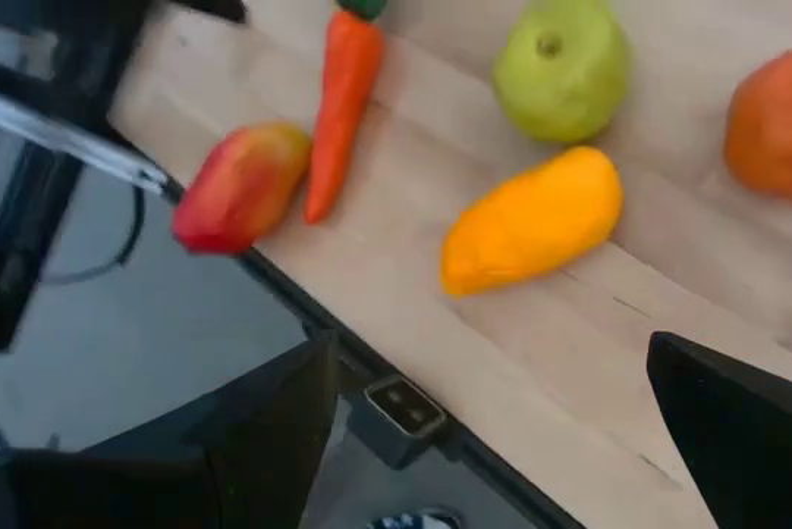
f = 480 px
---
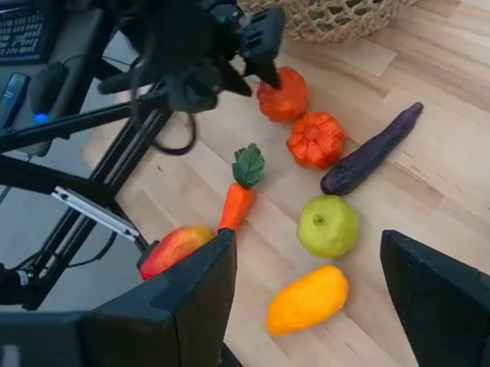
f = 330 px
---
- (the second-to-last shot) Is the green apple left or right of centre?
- Right.
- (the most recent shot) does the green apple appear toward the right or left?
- Right.
